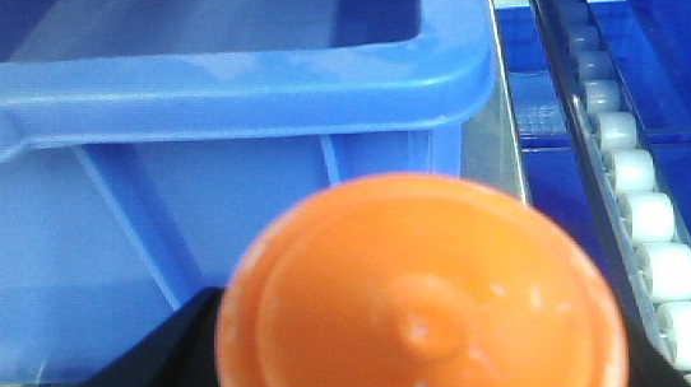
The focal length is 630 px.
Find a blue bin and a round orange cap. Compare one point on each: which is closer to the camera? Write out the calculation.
Blue bin: at (255, 73), depth ≈ 15.7 cm
Round orange cap: at (421, 316), depth ≈ 7.5 cm
Depths: 7.5 < 15.7
Closer to the camera: round orange cap
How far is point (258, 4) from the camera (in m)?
0.496
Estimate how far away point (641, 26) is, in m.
0.476
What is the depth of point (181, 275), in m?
0.218
